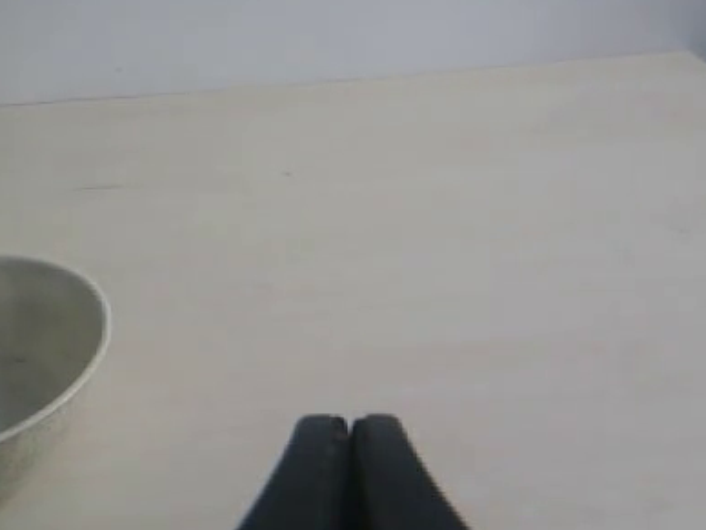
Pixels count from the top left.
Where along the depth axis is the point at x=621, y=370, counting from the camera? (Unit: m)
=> 0.405 meters.
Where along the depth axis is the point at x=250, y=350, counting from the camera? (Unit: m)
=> 0.419 meters.
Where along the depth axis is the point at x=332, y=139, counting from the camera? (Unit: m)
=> 0.609 meters.
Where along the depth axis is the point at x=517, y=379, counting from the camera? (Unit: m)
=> 0.401 meters.
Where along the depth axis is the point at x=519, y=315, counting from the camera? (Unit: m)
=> 0.439 meters.
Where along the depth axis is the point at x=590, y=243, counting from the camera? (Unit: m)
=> 0.493 meters.
